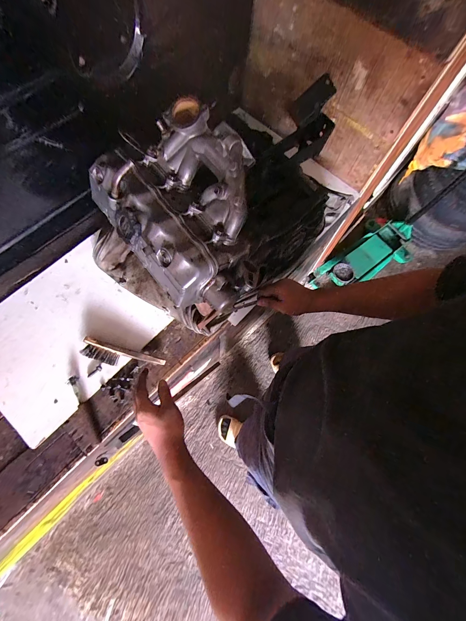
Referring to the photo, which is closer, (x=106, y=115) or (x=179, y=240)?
(x=179, y=240)

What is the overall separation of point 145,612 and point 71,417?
3.150 feet

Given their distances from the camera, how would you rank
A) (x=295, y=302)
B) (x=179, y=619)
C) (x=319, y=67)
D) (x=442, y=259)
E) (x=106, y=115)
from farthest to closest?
(x=442, y=259) > (x=179, y=619) > (x=319, y=67) > (x=106, y=115) > (x=295, y=302)

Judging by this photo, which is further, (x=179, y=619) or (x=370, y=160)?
(x=179, y=619)

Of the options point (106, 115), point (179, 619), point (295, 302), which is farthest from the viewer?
point (179, 619)

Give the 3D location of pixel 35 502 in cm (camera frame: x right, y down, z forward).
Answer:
(-42.7, 41.6, 56.7)

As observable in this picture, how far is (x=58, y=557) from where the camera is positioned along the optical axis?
1.040m

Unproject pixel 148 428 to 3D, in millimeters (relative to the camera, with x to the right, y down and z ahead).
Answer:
(-132, 185, 410)

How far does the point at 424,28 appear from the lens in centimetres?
55.2

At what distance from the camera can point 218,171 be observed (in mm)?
473

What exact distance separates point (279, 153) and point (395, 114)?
1.047 ft

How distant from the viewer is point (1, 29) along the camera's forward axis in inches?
17.75

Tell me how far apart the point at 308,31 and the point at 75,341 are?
0.969m

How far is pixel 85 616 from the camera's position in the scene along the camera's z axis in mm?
991

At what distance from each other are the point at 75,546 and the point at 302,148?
1.611 meters

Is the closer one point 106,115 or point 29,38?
point 29,38

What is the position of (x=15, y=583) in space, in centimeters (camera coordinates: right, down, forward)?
(-85.7, 108.0, 103.5)

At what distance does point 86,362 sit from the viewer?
0.646 metres

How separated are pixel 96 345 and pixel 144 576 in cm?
103.3

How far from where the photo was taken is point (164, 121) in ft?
1.564

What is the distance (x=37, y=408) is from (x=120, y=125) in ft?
2.313

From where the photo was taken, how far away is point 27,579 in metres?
1.065

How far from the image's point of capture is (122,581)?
1027 mm
